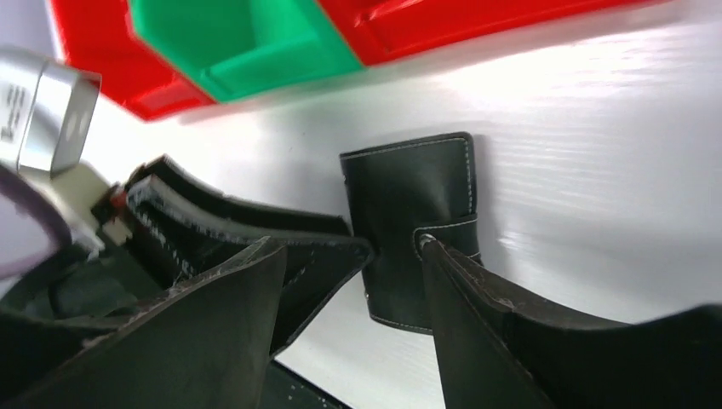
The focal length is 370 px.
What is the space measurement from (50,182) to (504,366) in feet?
0.55

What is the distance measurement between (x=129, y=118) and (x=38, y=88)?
0.31m

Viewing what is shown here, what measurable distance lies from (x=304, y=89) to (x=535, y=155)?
15.0 centimetres

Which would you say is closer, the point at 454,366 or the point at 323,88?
the point at 454,366

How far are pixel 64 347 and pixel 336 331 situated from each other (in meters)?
0.25

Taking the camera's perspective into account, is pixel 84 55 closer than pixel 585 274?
No

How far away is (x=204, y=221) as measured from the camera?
0.527 feet

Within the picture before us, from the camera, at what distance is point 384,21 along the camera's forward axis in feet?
0.50

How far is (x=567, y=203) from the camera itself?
0.17 metres

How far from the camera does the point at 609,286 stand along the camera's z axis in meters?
0.16

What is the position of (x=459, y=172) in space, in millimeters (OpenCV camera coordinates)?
(49, -15, 177)

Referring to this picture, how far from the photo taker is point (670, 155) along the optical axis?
0.14 meters

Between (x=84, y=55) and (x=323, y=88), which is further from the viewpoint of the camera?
(x=84, y=55)

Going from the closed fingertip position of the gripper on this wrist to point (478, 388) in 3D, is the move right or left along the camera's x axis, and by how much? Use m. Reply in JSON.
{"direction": "right", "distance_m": 0.030}

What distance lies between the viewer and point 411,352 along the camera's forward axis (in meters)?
0.24

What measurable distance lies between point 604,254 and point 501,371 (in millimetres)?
122

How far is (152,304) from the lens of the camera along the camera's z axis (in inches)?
3.04

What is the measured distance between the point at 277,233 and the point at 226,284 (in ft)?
0.30

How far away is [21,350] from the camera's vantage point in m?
0.04

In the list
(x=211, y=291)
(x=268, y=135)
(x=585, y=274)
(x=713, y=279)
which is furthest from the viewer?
(x=268, y=135)

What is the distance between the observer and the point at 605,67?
5.80 inches

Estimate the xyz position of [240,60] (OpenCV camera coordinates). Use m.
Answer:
(-0.067, -0.082, 0.209)

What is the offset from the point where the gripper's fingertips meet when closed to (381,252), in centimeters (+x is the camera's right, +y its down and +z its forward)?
(1.6, 1.0, 6.0)

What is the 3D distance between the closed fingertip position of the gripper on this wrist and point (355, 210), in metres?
0.07

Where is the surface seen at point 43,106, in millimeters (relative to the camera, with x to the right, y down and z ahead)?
(-115, -35, 133)

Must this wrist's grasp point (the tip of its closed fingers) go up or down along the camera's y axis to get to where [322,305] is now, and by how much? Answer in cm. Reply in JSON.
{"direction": "down", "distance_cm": 3.6}

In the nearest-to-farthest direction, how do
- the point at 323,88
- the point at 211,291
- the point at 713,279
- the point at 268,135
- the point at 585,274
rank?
the point at 211,291 → the point at 713,279 → the point at 585,274 → the point at 323,88 → the point at 268,135
